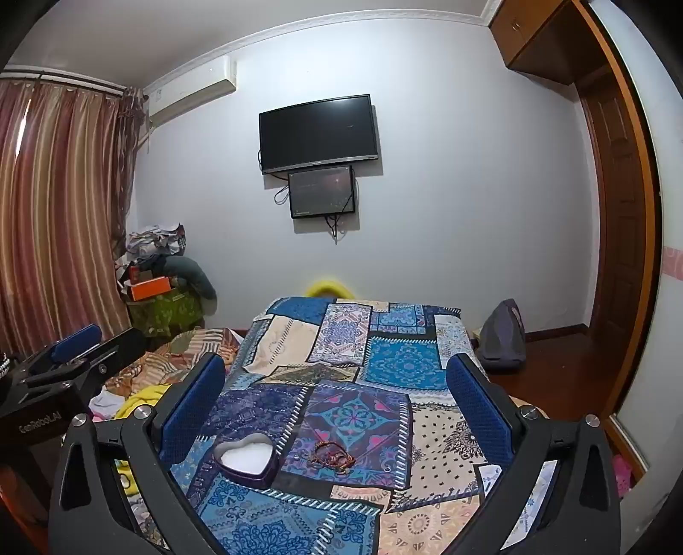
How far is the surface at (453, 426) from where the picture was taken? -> 0.378 meters.
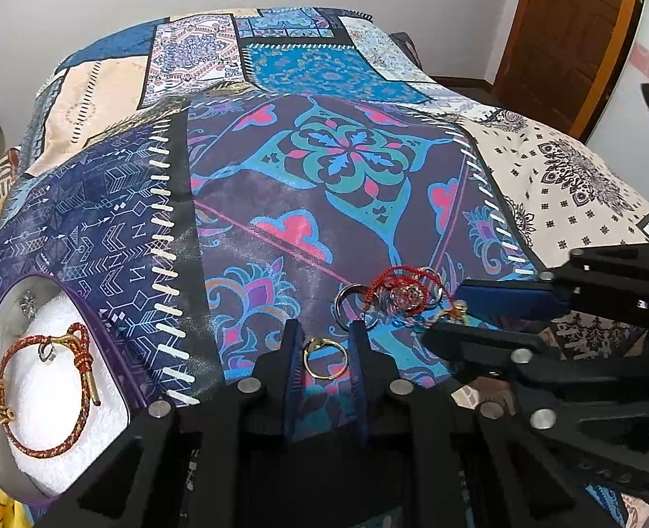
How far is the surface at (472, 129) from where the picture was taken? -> 0.202 meters.
